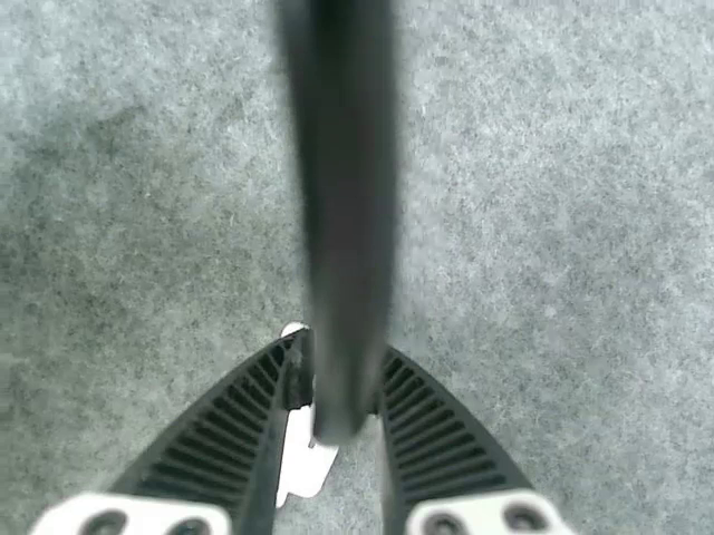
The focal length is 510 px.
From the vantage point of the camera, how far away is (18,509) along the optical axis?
0.162 meters

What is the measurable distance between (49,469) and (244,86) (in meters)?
0.145

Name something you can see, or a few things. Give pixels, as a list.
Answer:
- black cord (340, 167)

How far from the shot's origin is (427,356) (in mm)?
186

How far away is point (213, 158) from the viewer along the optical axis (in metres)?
0.180

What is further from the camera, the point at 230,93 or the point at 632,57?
the point at 632,57

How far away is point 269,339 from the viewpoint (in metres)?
0.178

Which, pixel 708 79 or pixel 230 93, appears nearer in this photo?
pixel 230 93

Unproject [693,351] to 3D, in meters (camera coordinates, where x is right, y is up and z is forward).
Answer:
(0.137, -0.036, 0.203)

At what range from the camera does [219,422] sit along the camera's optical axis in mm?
94

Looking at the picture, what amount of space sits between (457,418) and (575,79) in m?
0.164

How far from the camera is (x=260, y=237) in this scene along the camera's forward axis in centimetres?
18.0

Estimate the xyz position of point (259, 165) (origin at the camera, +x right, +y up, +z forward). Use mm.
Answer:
(-33, 35, 182)

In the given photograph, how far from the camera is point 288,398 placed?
0.356 ft

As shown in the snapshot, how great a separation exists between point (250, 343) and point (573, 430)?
0.412ft

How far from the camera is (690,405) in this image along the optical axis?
0.201 m

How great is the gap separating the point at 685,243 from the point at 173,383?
0.672 ft

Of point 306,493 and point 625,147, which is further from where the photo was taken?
point 625,147
